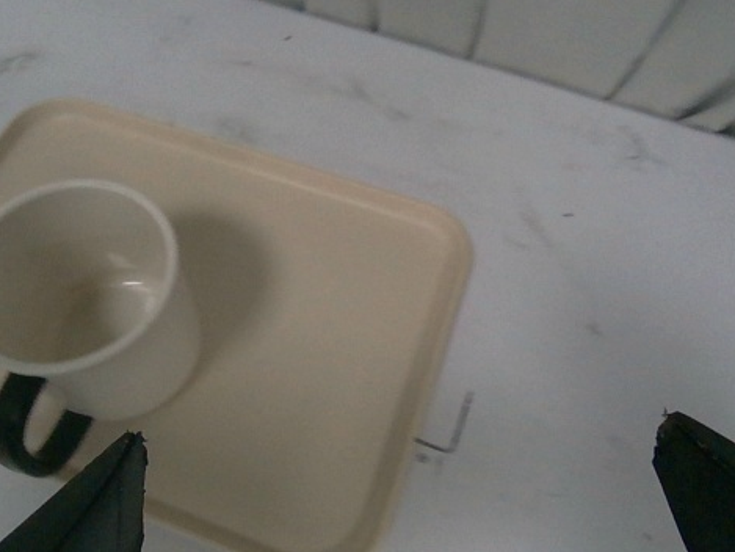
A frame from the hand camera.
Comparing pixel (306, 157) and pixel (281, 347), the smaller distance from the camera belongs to pixel (281, 347).
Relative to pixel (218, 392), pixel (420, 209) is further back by 6.0 centimetres.
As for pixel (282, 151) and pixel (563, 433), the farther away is pixel (282, 151).
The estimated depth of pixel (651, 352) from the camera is 35.6 centimetres.
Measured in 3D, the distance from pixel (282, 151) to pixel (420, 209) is 9.9 centimetres.
